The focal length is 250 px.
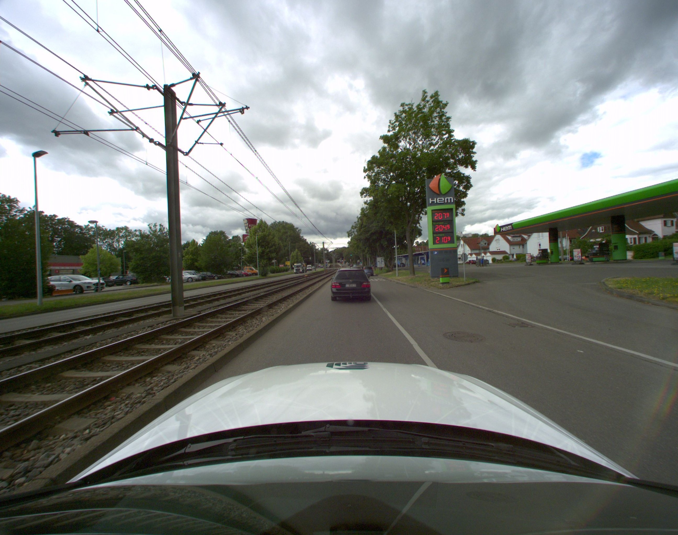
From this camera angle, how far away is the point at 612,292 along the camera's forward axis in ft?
30.3

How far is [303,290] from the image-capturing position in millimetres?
16016

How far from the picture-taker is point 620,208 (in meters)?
20.8

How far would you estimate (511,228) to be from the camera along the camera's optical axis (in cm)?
3295

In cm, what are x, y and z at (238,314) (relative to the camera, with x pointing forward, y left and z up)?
(878, 364, -165)

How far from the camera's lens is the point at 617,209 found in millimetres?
20874

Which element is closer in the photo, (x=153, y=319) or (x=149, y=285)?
(x=153, y=319)

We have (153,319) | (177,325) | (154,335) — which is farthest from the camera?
(153,319)

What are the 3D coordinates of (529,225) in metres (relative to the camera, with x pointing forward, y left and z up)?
(29.53, -21.56, 4.67)

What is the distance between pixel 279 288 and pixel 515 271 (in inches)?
762

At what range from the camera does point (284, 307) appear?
8.82 metres

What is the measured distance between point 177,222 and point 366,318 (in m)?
6.78

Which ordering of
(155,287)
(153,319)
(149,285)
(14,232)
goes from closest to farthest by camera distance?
(153,319) < (14,232) < (155,287) < (149,285)

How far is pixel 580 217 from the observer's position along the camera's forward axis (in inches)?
980

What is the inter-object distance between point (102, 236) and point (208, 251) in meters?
60.0

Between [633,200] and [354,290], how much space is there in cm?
2336

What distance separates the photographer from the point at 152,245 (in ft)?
104

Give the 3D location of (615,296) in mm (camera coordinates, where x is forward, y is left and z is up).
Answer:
(8717, -9329, -1048)

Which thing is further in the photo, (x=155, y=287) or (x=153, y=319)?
(x=155, y=287)

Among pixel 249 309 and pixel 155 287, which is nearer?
pixel 249 309

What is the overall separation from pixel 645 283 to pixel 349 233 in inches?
2682

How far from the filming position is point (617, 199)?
19.7 meters

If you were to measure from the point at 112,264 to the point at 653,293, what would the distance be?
55.7 meters
